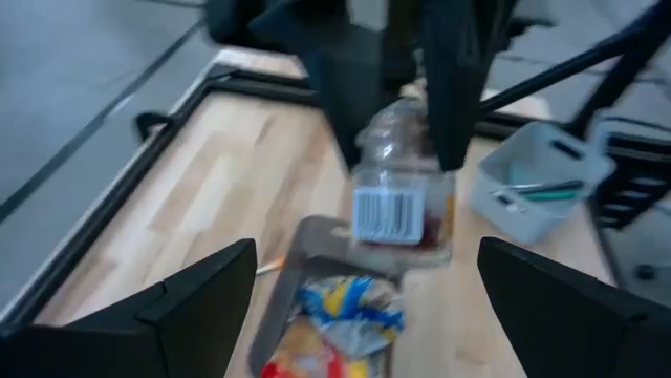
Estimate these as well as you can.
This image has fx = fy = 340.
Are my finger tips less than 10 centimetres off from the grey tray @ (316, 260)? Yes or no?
no
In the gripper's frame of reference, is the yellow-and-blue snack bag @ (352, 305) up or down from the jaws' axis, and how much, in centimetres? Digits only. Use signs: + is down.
+16
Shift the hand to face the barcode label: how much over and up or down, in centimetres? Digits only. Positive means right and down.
(+1, -1)
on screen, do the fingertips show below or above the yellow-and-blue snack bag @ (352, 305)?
above
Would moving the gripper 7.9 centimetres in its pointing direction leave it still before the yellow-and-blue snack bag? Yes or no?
yes
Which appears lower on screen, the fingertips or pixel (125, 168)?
the fingertips
